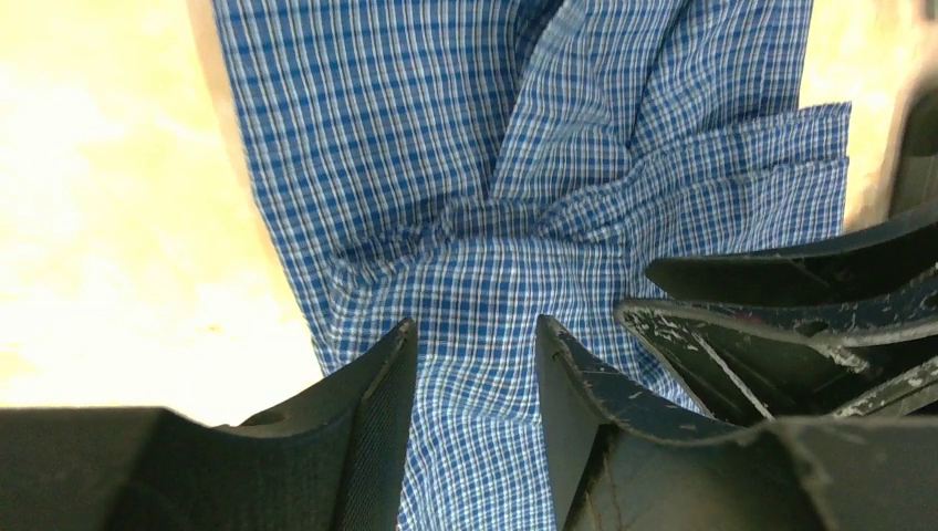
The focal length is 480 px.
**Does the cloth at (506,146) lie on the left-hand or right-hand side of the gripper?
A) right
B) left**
A

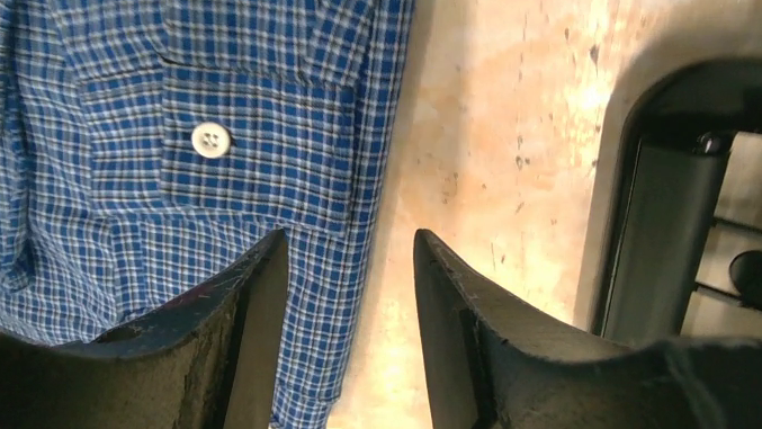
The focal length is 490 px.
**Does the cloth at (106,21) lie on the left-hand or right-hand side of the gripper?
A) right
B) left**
B

